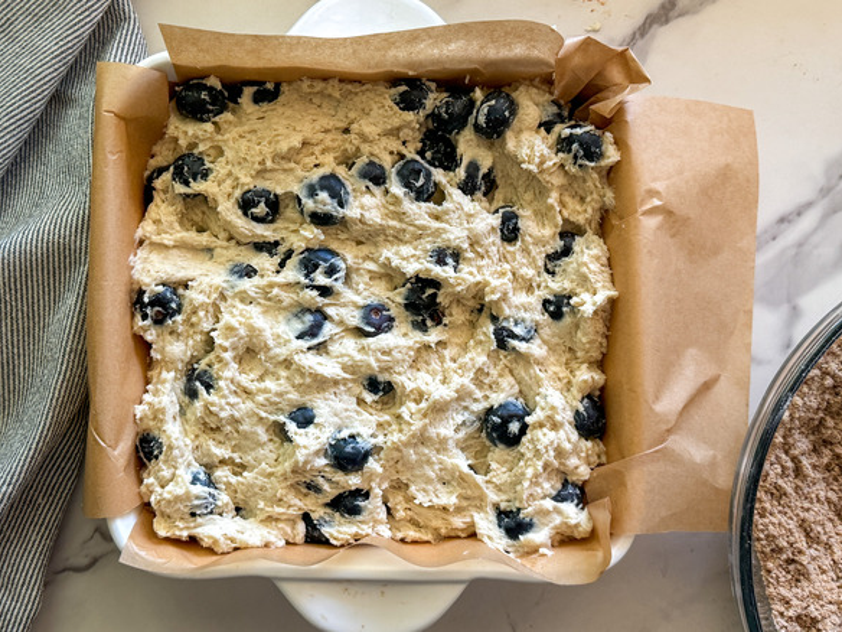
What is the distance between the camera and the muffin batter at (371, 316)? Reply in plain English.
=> It's roughly 55.6 centimeters from the lens.
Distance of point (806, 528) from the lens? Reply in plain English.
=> I'd say 55.1 centimeters.
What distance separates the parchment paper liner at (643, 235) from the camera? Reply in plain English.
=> 53.8 centimeters or so.
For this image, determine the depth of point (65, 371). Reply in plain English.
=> It's 57.6 centimeters away.
